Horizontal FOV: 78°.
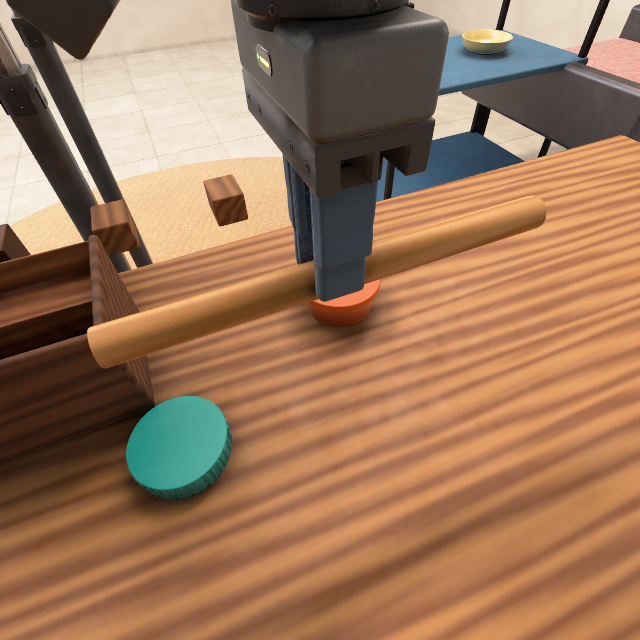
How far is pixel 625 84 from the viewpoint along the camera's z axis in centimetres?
124.1

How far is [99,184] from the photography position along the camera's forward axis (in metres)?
1.082

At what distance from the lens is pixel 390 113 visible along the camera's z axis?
5.25 inches

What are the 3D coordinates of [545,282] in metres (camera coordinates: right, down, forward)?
(0.314, -0.052, 0.545)

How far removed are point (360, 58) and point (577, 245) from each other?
61.2 cm

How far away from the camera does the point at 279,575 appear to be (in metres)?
0.325

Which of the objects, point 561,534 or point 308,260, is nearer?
point 308,260

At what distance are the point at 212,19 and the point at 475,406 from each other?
16.788 ft

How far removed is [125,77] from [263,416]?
428.2 centimetres

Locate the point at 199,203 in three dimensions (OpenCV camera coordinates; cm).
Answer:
(-66.0, -63.8, 214.0)

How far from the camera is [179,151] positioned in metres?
2.561

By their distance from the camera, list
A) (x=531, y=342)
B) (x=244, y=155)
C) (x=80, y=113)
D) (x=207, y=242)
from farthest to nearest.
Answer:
(x=244, y=155) → (x=207, y=242) → (x=80, y=113) → (x=531, y=342)

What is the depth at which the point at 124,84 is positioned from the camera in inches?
136.00

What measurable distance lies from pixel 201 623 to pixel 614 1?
4168 mm

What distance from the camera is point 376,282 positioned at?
483mm

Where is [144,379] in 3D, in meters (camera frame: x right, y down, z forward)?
(-0.189, 0.064, 0.421)

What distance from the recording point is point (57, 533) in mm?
351

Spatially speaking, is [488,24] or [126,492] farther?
[488,24]

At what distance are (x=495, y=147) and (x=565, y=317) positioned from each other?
169.7 cm

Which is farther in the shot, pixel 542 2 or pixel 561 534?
pixel 542 2

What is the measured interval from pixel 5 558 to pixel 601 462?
1.810 ft

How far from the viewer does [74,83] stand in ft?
11.522

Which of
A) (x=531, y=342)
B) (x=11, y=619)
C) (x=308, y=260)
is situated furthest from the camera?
(x=531, y=342)
